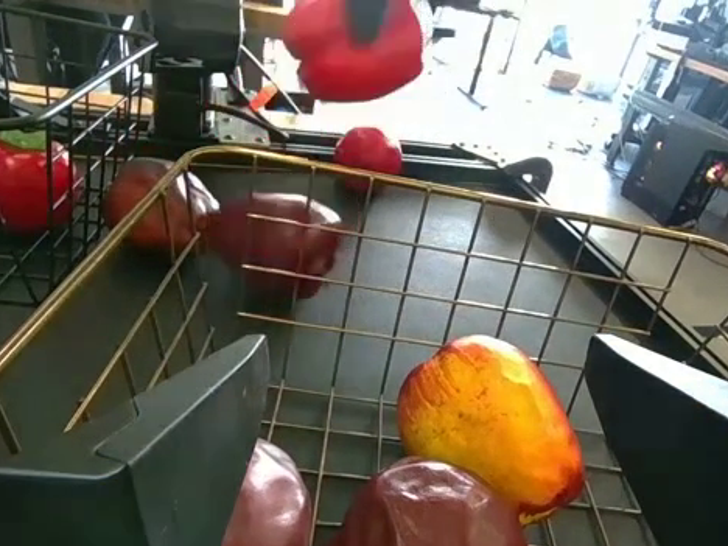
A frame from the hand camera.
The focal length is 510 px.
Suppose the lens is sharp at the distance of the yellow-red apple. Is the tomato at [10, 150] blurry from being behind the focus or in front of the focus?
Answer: behind the focus
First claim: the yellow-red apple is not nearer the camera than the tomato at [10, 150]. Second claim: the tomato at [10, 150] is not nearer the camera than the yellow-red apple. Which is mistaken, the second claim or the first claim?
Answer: the first claim
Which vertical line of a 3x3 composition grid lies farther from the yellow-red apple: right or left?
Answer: left
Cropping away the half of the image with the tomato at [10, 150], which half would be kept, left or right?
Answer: right
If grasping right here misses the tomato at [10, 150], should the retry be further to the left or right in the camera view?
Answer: left
